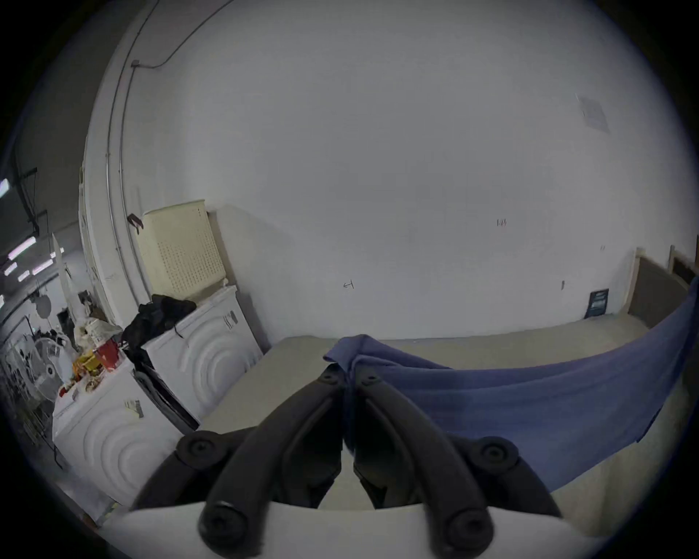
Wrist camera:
[request] Work out how far the spot at pixel [169, 242] is from the spot at pixel [210, 217]. (Unit: m)
[reply] 0.376 m
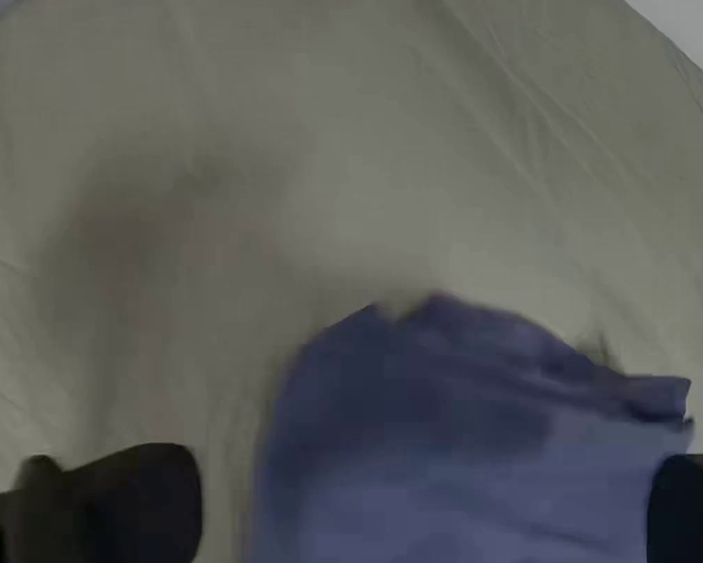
[request] Work out how far the spot at pixel [598, 363] is from the spot at pixel [143, 8]. (Unit: m)
[reply] 0.372 m
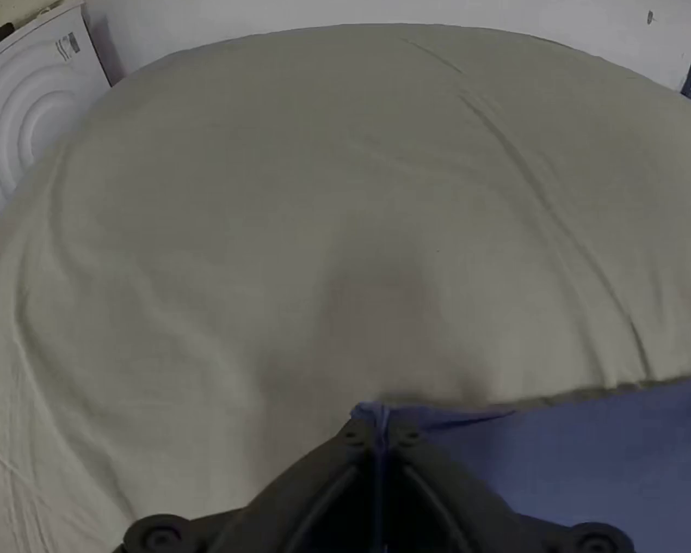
[request] Work out how far the spot at pixel [226, 352] is from the spot at pixel [153, 68]. (Unit: m)
[reply] 0.876 m
